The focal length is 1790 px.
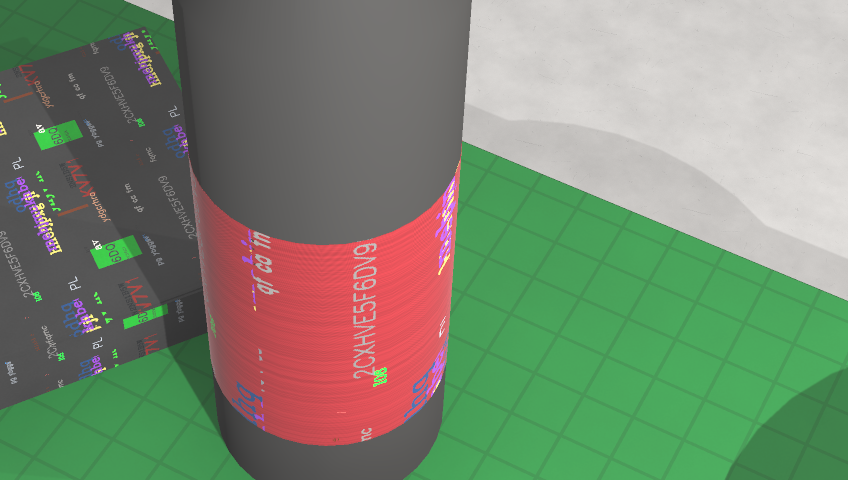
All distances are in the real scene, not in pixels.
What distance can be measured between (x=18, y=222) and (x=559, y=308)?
220mm

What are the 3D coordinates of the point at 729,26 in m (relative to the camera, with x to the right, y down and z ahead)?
(0.365, -0.255, 2.134)

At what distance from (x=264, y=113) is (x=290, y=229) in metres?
0.050

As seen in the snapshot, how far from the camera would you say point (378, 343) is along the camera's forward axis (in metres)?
0.595

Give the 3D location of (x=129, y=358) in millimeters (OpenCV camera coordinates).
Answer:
(-116, 47, 704)

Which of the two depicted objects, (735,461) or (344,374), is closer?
(344,374)

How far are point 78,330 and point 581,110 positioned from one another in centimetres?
140.9

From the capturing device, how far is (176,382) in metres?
0.700

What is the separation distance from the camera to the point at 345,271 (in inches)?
21.99

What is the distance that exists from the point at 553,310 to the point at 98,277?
0.183 metres

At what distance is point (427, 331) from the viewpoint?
613 millimetres

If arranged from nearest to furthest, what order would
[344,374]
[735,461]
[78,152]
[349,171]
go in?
[349,171]
[344,374]
[735,461]
[78,152]

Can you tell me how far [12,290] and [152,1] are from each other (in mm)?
1482

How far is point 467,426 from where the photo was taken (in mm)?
691

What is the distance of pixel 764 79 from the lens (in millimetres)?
2080

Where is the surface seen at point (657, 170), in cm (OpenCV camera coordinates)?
(26.0, -7.7, 198.8)

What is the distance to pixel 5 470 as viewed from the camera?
67.3cm

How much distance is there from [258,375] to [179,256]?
10.5cm

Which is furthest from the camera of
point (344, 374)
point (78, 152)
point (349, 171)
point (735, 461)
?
point (78, 152)

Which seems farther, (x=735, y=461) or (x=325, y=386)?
(x=735, y=461)

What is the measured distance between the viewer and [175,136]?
2.433 feet

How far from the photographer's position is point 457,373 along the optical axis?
0.707 metres
